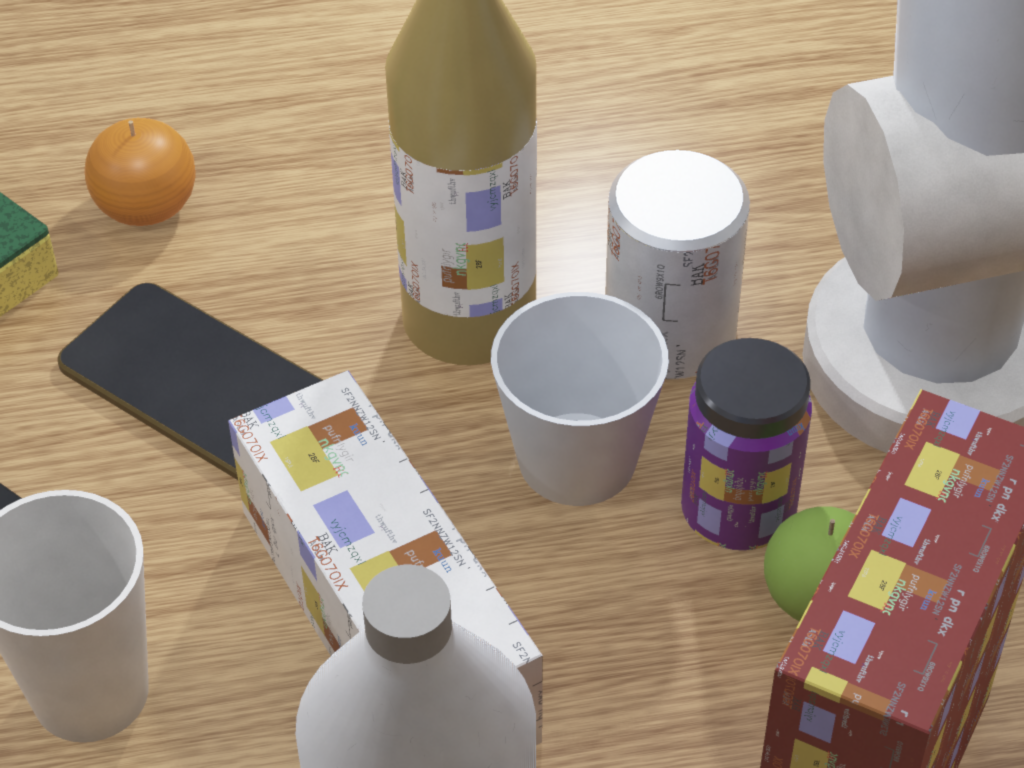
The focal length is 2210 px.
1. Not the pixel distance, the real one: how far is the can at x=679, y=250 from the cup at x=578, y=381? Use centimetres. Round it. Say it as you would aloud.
Ten centimetres
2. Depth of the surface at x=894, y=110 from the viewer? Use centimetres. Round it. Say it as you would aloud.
One hundred six centimetres
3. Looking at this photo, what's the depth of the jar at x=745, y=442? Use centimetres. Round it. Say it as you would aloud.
One hundred seven centimetres
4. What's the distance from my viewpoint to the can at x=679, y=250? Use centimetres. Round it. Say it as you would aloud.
One hundred fourteen centimetres
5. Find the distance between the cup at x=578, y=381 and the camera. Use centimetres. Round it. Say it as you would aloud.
One hundred eighteen centimetres
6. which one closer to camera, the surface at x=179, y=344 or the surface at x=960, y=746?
The surface at x=960, y=746
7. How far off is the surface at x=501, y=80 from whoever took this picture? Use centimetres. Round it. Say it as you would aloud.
One hundred eight centimetres
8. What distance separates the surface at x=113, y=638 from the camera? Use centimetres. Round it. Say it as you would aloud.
One hundred one centimetres
